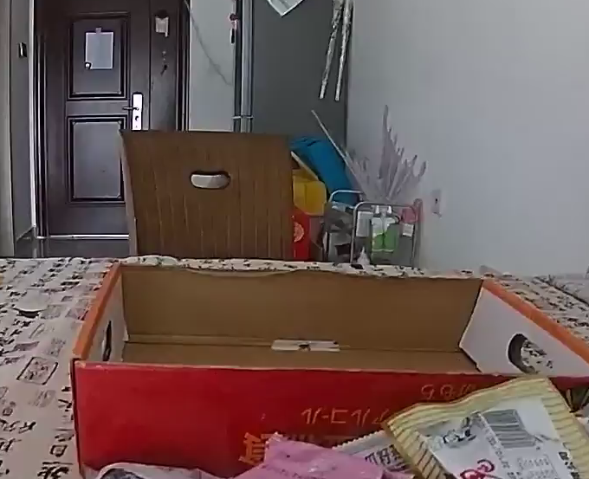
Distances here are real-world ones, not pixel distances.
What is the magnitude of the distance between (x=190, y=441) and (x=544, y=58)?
1.557 m

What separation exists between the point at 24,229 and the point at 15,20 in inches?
60.54

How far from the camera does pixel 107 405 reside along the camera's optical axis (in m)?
0.306

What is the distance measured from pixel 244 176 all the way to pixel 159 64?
3647 millimetres

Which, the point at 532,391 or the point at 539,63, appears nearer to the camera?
the point at 532,391

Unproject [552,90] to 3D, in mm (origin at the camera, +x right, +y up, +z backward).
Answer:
(662, 399, -1539)

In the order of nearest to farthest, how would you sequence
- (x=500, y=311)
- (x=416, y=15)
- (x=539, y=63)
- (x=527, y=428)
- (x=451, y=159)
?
(x=527, y=428) → (x=500, y=311) → (x=539, y=63) → (x=451, y=159) → (x=416, y=15)

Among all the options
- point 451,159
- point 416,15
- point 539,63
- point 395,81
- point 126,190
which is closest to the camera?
point 126,190

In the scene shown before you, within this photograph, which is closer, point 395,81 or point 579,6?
point 579,6

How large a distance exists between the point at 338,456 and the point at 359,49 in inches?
119.30

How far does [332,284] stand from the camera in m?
0.547

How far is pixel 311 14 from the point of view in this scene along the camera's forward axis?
3.230m

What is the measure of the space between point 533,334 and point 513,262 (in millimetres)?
1307

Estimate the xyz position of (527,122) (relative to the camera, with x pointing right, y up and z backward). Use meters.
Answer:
(0.633, 0.334, -1.665)

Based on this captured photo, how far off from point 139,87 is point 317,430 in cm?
477.8

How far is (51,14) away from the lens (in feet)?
14.911

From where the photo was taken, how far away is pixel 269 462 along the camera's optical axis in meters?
0.279

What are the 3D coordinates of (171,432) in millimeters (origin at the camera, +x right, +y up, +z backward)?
(-61, -97, -313)

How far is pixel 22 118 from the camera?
434.1 cm

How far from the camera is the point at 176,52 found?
15.709 feet

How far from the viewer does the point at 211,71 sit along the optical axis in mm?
4857

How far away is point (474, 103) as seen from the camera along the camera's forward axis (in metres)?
1.974

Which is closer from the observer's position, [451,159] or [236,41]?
[451,159]
